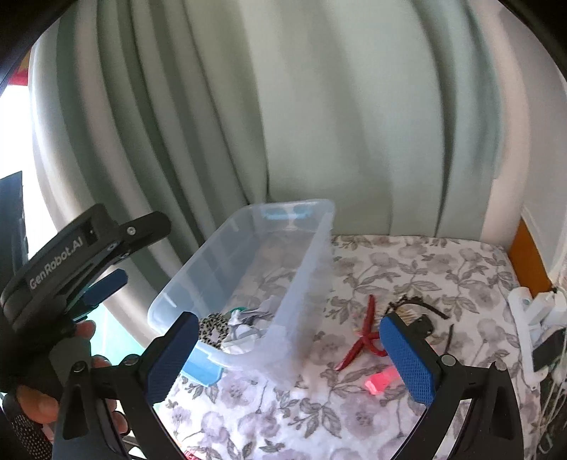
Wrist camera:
pixel of the floral cloth ... [443, 269]
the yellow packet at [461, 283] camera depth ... not found
